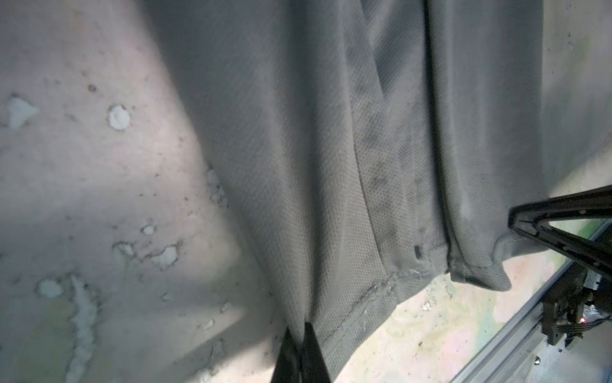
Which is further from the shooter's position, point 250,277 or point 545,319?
point 545,319

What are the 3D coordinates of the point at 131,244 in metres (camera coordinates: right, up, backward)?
(-0.061, -0.012, -0.079)

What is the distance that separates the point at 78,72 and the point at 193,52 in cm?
3.4

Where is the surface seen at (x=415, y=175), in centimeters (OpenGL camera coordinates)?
(6.6, 1.7, -12.0)

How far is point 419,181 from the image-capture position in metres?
0.122

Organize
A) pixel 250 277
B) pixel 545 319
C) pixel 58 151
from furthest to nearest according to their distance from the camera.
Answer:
pixel 545 319 > pixel 250 277 > pixel 58 151

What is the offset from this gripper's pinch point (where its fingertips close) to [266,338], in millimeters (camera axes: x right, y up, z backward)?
(-15, -10, -14)

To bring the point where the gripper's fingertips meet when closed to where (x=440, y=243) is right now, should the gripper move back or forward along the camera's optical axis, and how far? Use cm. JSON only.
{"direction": "forward", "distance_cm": 4.9}

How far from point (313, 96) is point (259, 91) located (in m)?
0.021

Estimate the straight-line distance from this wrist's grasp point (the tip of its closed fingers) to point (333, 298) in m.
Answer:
0.024

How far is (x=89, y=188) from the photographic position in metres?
0.071

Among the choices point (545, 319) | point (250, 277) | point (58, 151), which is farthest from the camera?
point (545, 319)

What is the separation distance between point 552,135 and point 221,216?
0.273 m

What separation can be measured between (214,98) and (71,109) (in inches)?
1.66

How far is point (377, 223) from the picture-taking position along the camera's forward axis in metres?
0.112

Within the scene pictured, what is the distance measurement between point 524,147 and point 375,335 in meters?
0.174

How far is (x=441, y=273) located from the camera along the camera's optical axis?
157 mm

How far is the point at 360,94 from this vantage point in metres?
0.094

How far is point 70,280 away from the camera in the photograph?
0.240 feet

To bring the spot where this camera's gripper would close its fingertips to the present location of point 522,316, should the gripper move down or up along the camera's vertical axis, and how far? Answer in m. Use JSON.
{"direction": "down", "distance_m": 0.066}

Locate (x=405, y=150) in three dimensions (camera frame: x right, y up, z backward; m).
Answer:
(0.057, 0.028, -0.113)

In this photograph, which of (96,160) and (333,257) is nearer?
(96,160)

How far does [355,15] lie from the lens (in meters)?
0.088

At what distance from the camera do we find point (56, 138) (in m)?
0.066

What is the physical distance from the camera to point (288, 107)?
0.086 meters

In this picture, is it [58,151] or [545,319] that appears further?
[545,319]

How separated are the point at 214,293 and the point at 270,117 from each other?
0.073 meters
